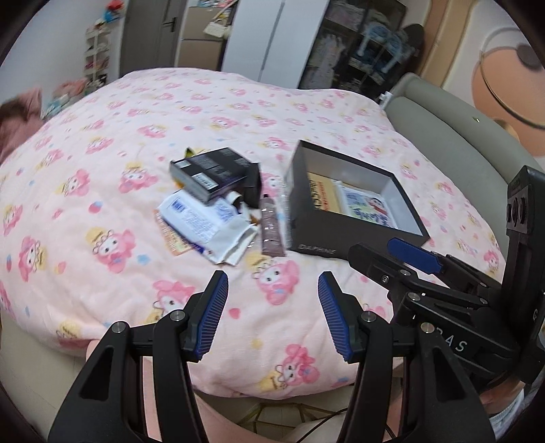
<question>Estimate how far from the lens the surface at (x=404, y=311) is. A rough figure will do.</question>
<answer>Roughly 0.10 meters.</answer>
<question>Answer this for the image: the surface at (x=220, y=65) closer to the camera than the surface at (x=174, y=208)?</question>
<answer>no</answer>
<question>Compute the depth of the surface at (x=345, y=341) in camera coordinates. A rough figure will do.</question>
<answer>Somewhere near 0.08 meters.</answer>
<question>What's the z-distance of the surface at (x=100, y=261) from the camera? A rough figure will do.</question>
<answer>Depth: 0.24 meters.</answer>
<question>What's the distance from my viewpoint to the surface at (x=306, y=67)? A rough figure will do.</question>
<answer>Its depth is about 1.67 meters.</answer>
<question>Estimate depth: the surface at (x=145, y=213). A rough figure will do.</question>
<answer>Depth: 0.33 meters.</answer>
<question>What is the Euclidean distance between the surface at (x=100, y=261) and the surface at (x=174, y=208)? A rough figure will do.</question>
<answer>Somewhere around 0.16 meters.</answer>
